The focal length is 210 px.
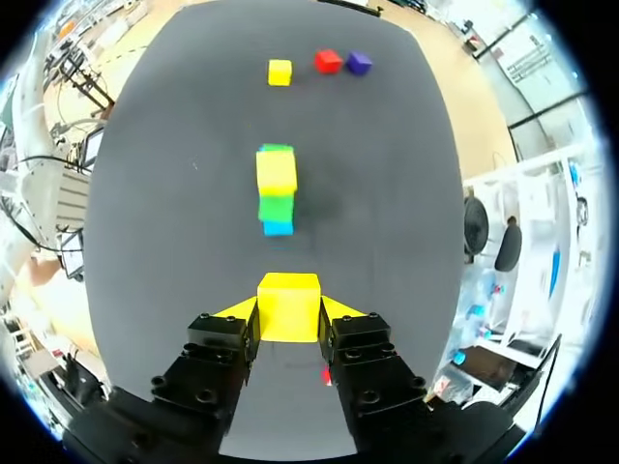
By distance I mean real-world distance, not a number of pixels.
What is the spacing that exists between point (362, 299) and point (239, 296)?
162 millimetres

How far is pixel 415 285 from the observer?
0.268 meters

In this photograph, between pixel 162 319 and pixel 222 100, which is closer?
pixel 162 319

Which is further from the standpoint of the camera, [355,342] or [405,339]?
[405,339]

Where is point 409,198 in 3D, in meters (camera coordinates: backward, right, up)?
(-0.273, 0.172, 0.039)

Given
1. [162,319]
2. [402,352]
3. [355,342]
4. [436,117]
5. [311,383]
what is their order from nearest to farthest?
[355,342] → [162,319] → [311,383] → [402,352] → [436,117]

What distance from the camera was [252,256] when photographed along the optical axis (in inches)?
9.49

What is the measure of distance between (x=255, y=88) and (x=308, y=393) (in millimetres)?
477

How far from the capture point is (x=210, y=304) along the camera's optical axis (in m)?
0.230

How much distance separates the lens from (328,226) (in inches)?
10.03

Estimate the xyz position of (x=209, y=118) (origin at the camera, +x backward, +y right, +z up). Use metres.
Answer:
(-0.243, -0.122, 0.151)

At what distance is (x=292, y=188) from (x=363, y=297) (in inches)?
7.25

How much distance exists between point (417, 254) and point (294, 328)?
0.260 m

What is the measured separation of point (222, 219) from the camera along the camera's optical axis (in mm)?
239

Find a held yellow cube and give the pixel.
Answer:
(288, 305)

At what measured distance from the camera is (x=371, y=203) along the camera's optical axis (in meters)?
0.264

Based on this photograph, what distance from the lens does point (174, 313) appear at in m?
0.223

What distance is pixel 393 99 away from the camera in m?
0.283
